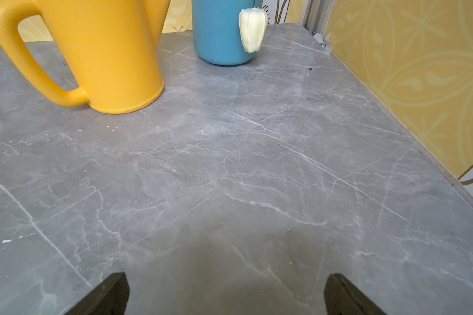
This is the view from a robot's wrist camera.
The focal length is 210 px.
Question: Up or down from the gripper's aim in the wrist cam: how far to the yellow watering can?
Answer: 10.8 centimetres up

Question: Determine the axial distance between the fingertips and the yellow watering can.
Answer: approx. 15.3 centimetres

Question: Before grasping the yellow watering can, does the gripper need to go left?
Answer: yes

